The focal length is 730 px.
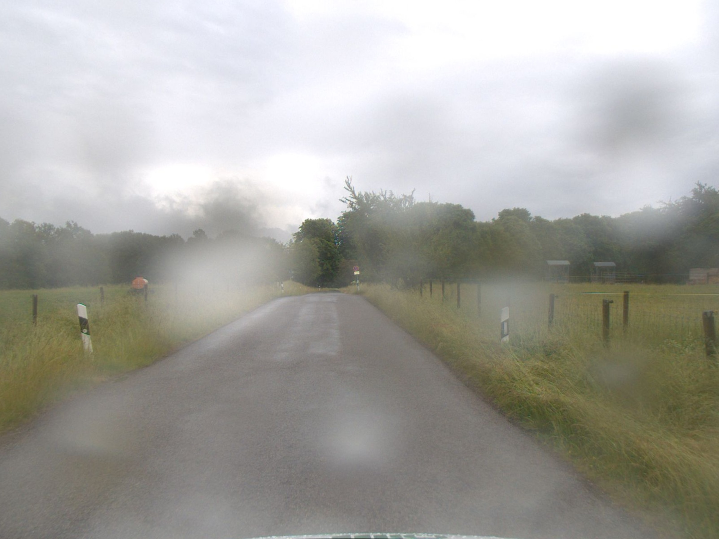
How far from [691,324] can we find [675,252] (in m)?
56.1

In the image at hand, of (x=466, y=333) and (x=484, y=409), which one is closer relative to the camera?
(x=484, y=409)

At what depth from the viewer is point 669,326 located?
1702 centimetres

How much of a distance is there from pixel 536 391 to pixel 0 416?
5.63 meters

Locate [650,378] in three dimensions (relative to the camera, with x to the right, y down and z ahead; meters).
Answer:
(3.11, 1.11, 7.79)

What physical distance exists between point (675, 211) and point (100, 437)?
235 feet

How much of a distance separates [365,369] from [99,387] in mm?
3862

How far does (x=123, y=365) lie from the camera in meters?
11.7

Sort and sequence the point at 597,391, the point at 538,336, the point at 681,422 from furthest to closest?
the point at 538,336 → the point at 597,391 → the point at 681,422

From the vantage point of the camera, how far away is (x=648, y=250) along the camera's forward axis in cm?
7387

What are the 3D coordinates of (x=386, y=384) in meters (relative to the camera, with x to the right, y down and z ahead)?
(0.36, 1.49, 9.90)

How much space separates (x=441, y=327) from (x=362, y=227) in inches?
1587

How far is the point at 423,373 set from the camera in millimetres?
11066

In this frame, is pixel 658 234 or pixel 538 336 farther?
pixel 658 234

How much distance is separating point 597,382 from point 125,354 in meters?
8.04

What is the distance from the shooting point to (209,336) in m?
17.9

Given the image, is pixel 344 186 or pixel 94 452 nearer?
pixel 94 452

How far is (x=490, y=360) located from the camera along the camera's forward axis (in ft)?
33.8

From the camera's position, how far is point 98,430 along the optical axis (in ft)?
23.6

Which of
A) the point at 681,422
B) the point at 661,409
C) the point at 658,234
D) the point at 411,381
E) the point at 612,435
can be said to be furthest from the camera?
the point at 658,234

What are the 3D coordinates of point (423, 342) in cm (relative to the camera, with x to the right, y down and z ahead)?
(146, 161, 1671)

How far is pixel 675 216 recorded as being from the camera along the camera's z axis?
231 ft

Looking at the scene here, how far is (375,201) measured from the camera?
2267 inches
